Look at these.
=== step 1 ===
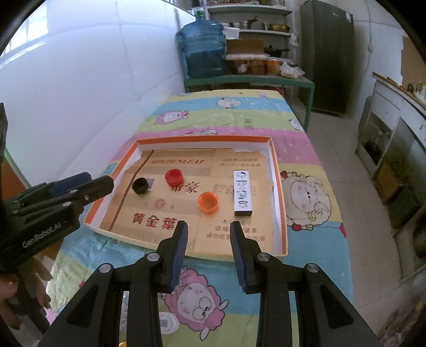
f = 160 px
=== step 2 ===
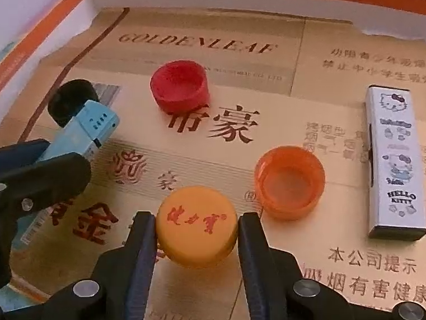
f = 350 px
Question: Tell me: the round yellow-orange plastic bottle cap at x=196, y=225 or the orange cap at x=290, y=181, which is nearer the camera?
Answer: the round yellow-orange plastic bottle cap

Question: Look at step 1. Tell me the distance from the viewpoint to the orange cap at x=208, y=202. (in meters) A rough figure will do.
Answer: approx. 0.24 m

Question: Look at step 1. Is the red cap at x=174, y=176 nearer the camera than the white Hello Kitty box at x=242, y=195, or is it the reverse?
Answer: the white Hello Kitty box

